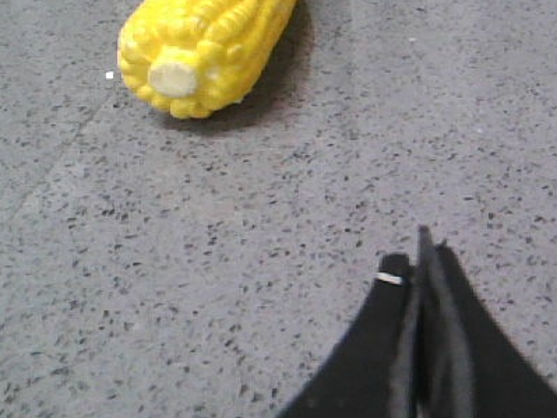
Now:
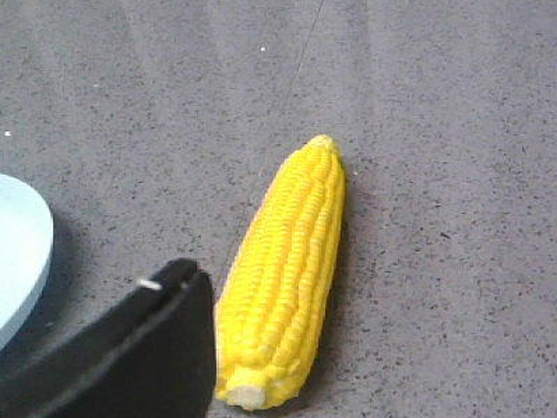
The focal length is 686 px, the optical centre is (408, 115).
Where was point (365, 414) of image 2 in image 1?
[321, 131]
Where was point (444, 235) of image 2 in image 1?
[421, 9]
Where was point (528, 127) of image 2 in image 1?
out of view
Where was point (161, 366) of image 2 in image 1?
on the gripper
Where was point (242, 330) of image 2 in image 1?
[169, 3]
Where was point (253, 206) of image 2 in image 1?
out of view
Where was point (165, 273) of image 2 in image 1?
on the gripper
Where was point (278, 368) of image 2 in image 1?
[213, 44]
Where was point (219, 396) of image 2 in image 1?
[142, 95]
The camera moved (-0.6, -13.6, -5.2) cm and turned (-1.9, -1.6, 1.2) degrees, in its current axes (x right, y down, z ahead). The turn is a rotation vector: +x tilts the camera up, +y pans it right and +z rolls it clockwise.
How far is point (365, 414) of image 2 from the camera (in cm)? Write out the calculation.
Match in image 1: (321, 131)
Lens distortion: small
Without the rotation = (321, 131) rotated by (1.9, 1.6, -1.2) degrees = (341, 110)
Disparity in y = 110 − 414 = -304 px
Pixels from centre = 110 − 115 = -5 px
Depth = (focal length × move down − pixels from centre × move ahead) / disparity = (686 × (-13.6) − (-5) × (-5.2)) / (-304) = (-9329.6 − 26) / (-304) = -9355.6 / (-304) = 30.8 cm
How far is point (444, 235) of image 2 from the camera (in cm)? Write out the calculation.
Match in image 1: (421, 9)
Lens distortion: small
Without the rotation = (421, 9) rotated by (1.9, 1.6, -1.2) degrees = (438, -15)
Disparity in y = -15 − 235 = -250 px
Pixels from centre = -15 − 115 = -130 px
Depth = (focal length × move down − pixels from centre × move ahead) / disparity = (686 × (-13.6) − (-130) × (-5.2)) / (-250) = (-9329.6 − 676) / (-250) = -10005.6 / (-250) = 40.0 cm
